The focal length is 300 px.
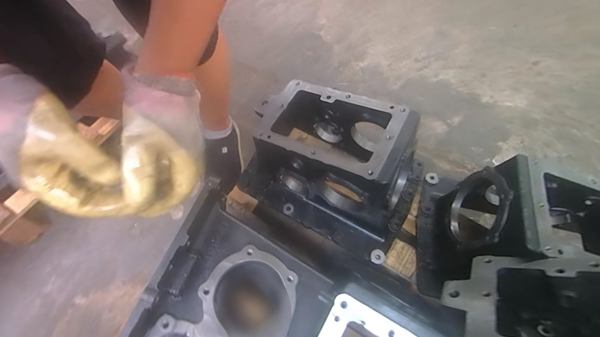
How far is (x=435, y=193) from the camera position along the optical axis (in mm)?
701

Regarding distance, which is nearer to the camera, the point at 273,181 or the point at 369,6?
the point at 273,181

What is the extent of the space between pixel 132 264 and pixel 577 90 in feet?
4.817

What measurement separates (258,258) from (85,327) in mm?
590

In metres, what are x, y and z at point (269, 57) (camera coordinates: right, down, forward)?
(-0.114, -0.418, 1.119)

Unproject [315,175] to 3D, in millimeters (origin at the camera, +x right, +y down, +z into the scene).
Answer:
(30, 13, 564)

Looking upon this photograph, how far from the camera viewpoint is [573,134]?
3.077 ft

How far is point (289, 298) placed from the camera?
1.403 ft

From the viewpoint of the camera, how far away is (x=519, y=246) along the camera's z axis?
437 mm

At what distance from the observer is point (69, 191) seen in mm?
282

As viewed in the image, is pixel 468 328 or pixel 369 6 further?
pixel 369 6

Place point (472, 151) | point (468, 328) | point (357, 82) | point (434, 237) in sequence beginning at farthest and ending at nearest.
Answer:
point (357, 82) > point (472, 151) > point (434, 237) > point (468, 328)

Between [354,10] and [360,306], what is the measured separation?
47.30 inches

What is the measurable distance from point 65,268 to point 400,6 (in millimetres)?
1484

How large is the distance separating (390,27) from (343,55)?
0.236m

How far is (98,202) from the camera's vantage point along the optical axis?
0.291 metres

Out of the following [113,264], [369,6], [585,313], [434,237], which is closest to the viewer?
[585,313]

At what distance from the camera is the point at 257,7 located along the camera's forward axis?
1.249 meters

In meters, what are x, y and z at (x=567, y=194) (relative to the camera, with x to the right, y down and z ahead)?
(0.479, 0.046, 0.532)

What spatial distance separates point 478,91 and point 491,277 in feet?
2.547

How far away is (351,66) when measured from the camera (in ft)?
3.482

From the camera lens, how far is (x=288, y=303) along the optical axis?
424 millimetres

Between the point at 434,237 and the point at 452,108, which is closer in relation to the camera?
the point at 434,237
